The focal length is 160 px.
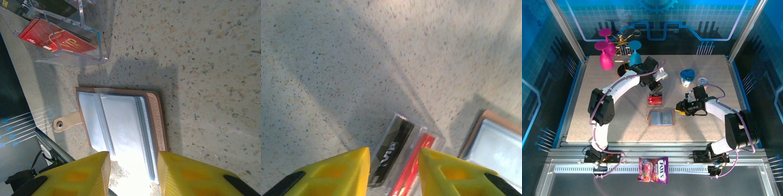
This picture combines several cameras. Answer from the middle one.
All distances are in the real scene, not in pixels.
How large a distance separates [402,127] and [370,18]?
0.541 feet

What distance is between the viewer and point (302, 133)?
218 millimetres

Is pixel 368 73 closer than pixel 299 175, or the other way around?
pixel 299 175

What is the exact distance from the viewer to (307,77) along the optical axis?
224 mm

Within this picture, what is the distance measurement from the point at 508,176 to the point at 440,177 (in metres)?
0.217

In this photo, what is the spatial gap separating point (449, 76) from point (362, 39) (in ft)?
0.450

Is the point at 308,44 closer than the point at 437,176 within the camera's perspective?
No

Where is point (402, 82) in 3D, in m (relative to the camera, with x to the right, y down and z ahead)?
(0.015, -0.022, 0.227)

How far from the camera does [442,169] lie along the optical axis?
68 mm

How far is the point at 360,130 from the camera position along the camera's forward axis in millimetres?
220

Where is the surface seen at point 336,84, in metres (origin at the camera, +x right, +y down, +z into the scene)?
(-0.078, -0.018, 0.224)

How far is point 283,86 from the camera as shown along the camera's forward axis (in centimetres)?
22.2

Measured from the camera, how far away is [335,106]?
0.222 metres

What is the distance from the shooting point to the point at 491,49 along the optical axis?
235mm

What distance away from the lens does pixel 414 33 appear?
233 millimetres

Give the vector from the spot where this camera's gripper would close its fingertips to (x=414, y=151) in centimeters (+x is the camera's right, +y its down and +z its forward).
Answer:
(2.3, 2.4, 7.6)

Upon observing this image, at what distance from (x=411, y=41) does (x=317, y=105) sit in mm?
163

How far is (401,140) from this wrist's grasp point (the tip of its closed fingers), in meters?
0.091

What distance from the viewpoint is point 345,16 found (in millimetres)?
232

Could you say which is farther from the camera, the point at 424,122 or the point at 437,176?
the point at 424,122

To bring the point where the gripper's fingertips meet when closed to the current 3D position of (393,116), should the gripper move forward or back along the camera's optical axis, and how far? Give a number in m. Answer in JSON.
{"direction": "forward", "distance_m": 0.130}

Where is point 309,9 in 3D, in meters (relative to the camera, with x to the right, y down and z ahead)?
(-0.121, -0.130, 0.231)

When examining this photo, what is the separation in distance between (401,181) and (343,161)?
0.391 feet

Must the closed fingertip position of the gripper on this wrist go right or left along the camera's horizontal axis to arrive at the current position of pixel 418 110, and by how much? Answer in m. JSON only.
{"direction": "right", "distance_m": 0.037}

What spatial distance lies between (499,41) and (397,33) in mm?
155
